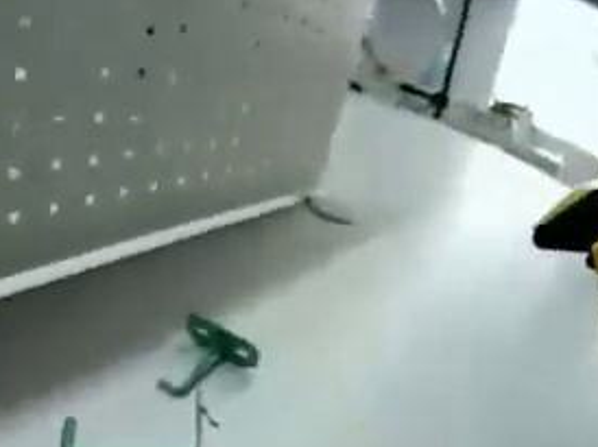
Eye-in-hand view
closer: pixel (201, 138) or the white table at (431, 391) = white table at (431, 391)
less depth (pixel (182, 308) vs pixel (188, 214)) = pixel (182, 308)
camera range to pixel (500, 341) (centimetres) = 36
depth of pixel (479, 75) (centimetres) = 487
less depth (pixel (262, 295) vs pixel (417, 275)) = pixel (262, 295)
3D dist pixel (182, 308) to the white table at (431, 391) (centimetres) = 17
